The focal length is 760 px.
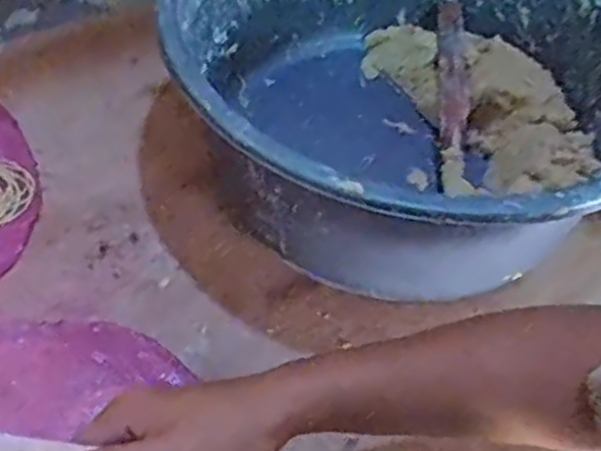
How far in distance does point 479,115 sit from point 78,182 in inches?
14.93

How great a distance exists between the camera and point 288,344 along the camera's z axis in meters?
0.60

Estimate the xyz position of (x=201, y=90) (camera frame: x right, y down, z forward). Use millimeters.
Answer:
(-67, -92, 512)

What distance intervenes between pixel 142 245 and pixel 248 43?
0.775 ft

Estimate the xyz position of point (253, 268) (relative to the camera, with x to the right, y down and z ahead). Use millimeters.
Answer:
(-39, 35, 625)

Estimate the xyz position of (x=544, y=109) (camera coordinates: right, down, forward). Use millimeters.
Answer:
(221, -106, 706)

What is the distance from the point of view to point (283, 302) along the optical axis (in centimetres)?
61.3

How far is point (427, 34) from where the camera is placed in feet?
2.53

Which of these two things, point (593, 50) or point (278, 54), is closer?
point (593, 50)

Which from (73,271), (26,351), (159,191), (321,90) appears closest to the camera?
(26,351)

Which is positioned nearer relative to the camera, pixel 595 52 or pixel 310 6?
pixel 595 52

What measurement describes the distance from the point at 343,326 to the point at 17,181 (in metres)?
0.31

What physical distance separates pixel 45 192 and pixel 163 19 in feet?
0.65

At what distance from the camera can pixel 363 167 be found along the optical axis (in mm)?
712

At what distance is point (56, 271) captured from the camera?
0.60 m

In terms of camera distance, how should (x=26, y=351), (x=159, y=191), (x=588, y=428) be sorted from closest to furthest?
(x=588, y=428) < (x=26, y=351) < (x=159, y=191)

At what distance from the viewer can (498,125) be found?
0.72 meters

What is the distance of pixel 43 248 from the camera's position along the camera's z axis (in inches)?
24.27

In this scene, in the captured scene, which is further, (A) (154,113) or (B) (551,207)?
(A) (154,113)

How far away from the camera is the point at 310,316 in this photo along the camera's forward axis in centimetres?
60.9

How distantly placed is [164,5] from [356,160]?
0.789 ft

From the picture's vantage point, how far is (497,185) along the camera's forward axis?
2.306 feet

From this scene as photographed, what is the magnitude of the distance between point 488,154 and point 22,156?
435 mm
